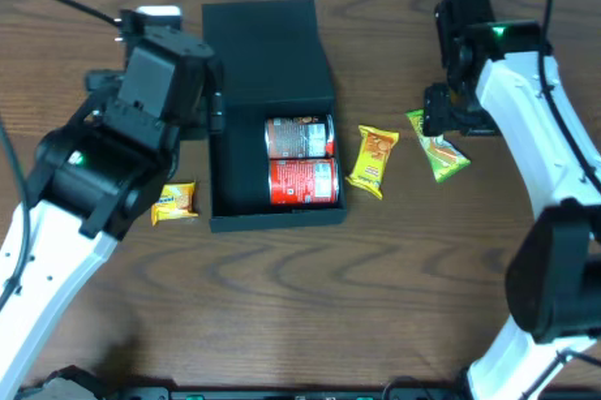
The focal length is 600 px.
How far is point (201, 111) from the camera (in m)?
0.59
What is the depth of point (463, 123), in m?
0.75
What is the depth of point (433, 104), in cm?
77.5
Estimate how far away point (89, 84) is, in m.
0.59
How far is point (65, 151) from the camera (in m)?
0.42
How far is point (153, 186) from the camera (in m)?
0.45
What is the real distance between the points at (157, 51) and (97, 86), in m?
0.18
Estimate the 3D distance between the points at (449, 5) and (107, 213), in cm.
47.9
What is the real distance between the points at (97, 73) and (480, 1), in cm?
42.4
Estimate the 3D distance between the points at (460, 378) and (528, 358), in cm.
17.8
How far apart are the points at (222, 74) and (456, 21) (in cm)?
28.0
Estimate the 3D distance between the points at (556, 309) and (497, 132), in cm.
32.1
